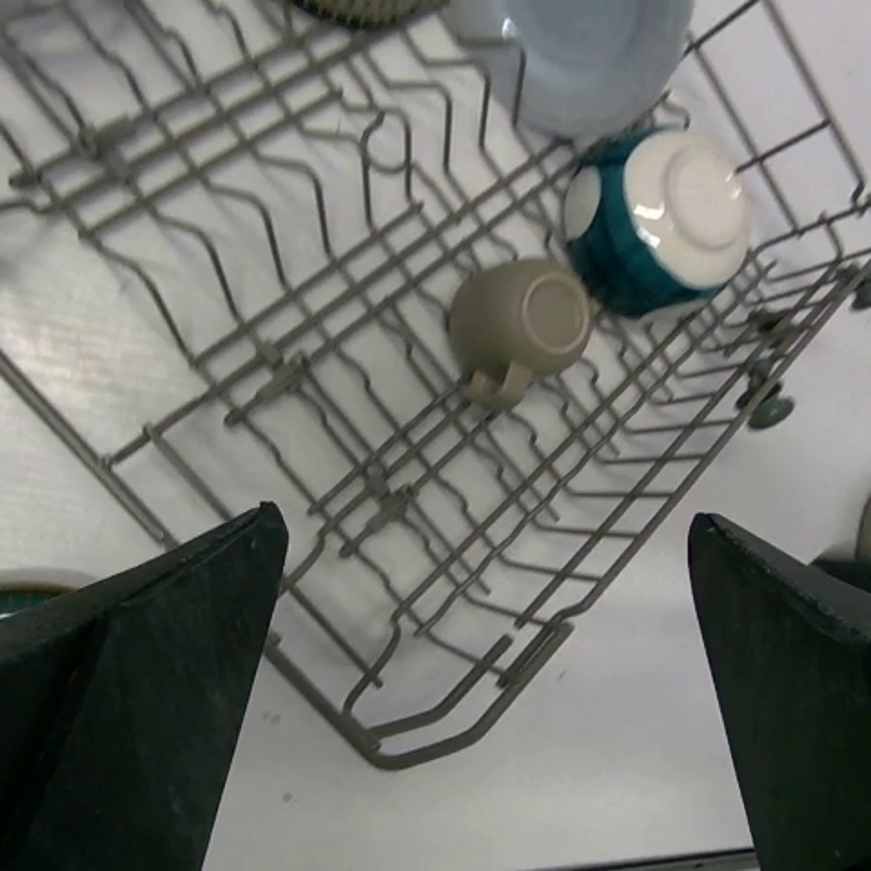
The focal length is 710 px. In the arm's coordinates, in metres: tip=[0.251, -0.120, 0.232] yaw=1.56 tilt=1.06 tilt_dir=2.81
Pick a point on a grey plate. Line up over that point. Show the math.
Grey plate: at (601, 62)
Going straight down, the gripper lands at: (268, 511)
Error right in the picture ~ 0.142 m
Error up in the picture ~ 0.238 m
Picture right, in the arm's axes = (cos(yaw), sin(yaw)) = (cos(1.56), sin(1.56)) = (0.011, 1.000)
Picture up, in the arm's axes = (-sin(yaw), cos(yaw)) = (-1.000, 0.011)
Move = error right * picture right + error up * picture up = 0.142 * (0.011, 1.000) + 0.238 * (-1.000, 0.011) = (-0.236, 0.145) m
Goal = tip + move = (0.251, -0.120) + (-0.236, 0.145) = (0.015, 0.025) m
Distance to move = sqrt((-0.236)**2 + 0.145**2) = 0.277 m
Lined up before moving (within 0.02 m)? 0.277 >= 0.02, so no
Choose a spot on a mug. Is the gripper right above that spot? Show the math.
Mug: at (521, 313)
Going straight down, the gripper lands at: (268, 511)
Error right in the picture ~ 0.100 m
Error up in the picture ~ 0.098 m
Picture right, in the arm's axes = (cos(yaw), sin(yaw)) = (cos(1.56), sin(1.56)) = (0.011, 1.000)
Picture up, in the arm's axes = (-sin(yaw), cos(yaw)) = (-1.000, 0.011)
Move = error right * picture right + error up * picture up = 0.100 * (0.011, 1.000) + 0.098 * (-1.000, 0.011) = (-0.097, 0.101) m
Goal = tip + move = (0.251, -0.120) + (-0.097, 0.101) = (0.154, -0.019) m
Distance to move = sqrt((-0.097)**2 + 0.101**2) = 0.140 m
Lined up (within 0.02 m)? 0.140 >= 0.02, so no
